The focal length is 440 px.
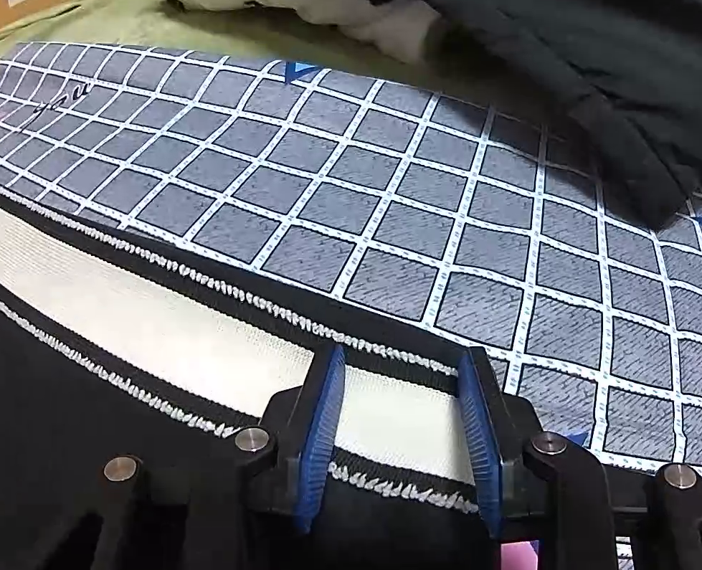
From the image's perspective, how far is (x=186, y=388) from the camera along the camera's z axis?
0.316 ft

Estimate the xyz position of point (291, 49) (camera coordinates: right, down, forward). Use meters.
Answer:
(-0.063, -0.226, 0.384)

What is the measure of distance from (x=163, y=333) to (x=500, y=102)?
0.297 m

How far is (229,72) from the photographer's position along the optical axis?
0.990ft

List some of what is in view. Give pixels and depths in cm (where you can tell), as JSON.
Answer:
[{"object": "black pants", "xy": [1, 440]}, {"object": "waistband", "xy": [145, 290], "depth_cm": 10.8}]

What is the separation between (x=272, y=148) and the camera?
0.878 ft

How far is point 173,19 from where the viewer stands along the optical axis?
47.0 cm

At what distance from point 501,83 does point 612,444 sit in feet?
0.925

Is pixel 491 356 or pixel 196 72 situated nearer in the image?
pixel 491 356

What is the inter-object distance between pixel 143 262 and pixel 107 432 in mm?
46

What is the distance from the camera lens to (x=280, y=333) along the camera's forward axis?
0.101 meters

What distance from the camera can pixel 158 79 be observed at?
0.307 m

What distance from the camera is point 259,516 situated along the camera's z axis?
0.064 m

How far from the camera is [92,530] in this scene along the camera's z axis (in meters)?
0.055

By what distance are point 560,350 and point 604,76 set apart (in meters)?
0.169

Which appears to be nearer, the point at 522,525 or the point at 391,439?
the point at 522,525

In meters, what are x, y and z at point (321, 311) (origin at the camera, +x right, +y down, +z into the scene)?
(-0.007, 0.006, 0.103)

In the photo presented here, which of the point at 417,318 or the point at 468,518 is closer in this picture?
the point at 468,518
